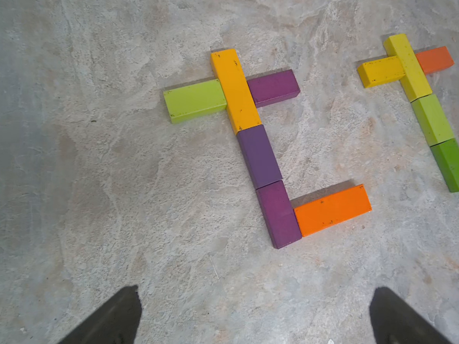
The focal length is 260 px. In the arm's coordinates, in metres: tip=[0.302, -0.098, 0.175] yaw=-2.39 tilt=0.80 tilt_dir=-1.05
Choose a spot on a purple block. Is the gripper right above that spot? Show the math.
Purple block: pixel (281, 224)
Spot straight below the gripper: (219, 260)
Gap right in the image ~ 0.058 m
Gap up in the image ~ 0.032 m
Image right, in the arm's axes = (cos(yaw), sin(yaw)) = (cos(-2.39), sin(-2.39)) = (-0.731, -0.683)
Image up, in the arm's axes = (-sin(yaw), cos(yaw)) = (0.683, -0.731)
Move = gap right * image right + gap up * image up = 0.058 * (-0.731, -0.683) + 0.032 * (0.683, -0.731) = (-0.021, -0.063) m
Target = tip + move = (0.302, -0.098) + (-0.021, -0.063) = (0.281, -0.161) m
Length of the move = sqrt((-0.021)**2 + (-0.063)**2) = 0.066 m
Lined up (within 0.02 m)? 0.066 >= 0.02, so no
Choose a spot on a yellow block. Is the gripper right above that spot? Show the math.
Yellow block: pixel (226, 63)
Spot straight below the gripper: (219, 260)
Gap right in the image ~ -0.002 m
Gap up in the image ~ 0.190 m
Image right, in the arm's axes = (cos(yaw), sin(yaw)) = (cos(-2.39), sin(-2.39)) = (-0.731, -0.683)
Image up, in the arm's axes = (-sin(yaw), cos(yaw)) = (0.683, -0.731)
Move = gap right * image right + gap up * image up = -0.002 * (-0.731, -0.683) + 0.190 * (0.683, -0.731) = (0.131, -0.138) m
Target = tip + move = (0.302, -0.098) + (0.131, -0.138) = (0.433, -0.236) m
Length of the move = sqrt(0.131**2 + (-0.138)**2) = 0.190 m
Lined up (within 0.02 m)? 0.190 >= 0.02, so no
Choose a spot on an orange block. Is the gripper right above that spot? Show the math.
Orange block: pixel (340, 206)
Spot straight below the gripper: (219, 260)
Gap right in the image ~ 0.123 m
Gap up in the image ~ 0.048 m
Image right, in the arm's axes = (cos(yaw), sin(yaw)) = (cos(-2.39), sin(-2.39)) = (-0.731, -0.683)
Image up, in the arm's axes = (-sin(yaw), cos(yaw)) = (0.683, -0.731)
Move = gap right * image right + gap up * image up = 0.123 * (-0.731, -0.683) + 0.048 * (0.683, -0.731) = (-0.057, -0.119) m
Target = tip + move = (0.302, -0.098) + (-0.057, -0.119) = (0.245, -0.217) m
Length of the move = sqrt((-0.057)**2 + (-0.119)**2) = 0.132 m
Lined up (within 0.02 m)? 0.132 >= 0.02, so no
